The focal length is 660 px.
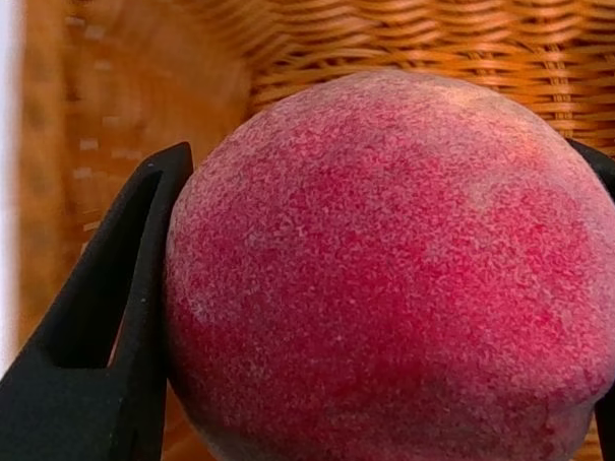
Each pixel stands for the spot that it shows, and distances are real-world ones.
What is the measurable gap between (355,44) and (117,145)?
94 millimetres

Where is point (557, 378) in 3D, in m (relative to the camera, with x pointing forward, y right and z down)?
(0.083, 0.031, 0.018)

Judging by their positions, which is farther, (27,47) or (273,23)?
(273,23)

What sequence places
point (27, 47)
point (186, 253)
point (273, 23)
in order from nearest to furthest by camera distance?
point (186, 253) → point (27, 47) → point (273, 23)

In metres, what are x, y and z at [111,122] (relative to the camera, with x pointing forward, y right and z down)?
(0.165, -0.049, -0.027)

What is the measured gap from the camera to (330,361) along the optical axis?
8.4 centimetres

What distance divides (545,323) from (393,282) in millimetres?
20

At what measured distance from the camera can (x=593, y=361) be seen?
0.085 meters

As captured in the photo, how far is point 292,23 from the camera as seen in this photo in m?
0.210

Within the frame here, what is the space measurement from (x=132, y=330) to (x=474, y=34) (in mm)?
163

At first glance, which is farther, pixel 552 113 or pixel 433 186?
pixel 552 113

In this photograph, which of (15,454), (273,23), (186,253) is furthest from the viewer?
(273,23)

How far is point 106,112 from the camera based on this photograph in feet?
0.539

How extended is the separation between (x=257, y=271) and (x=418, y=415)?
0.027 m

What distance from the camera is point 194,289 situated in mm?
93

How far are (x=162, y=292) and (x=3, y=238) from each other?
180 millimetres

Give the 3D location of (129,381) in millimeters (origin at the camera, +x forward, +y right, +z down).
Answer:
(84, -22, 19)

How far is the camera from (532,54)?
214 mm

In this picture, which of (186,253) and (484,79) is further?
(484,79)

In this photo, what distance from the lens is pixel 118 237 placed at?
0.106m

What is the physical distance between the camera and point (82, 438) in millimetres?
77

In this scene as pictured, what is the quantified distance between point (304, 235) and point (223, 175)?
18 mm

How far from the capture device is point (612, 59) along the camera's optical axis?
0.685 ft
